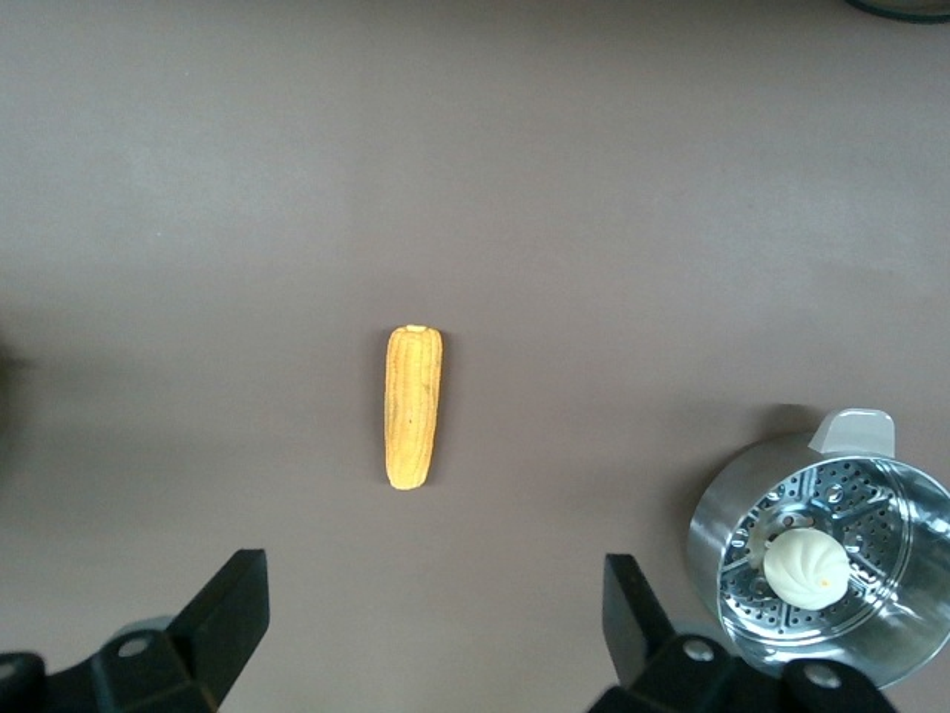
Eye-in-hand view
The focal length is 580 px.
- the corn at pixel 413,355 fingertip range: 14.3 inches
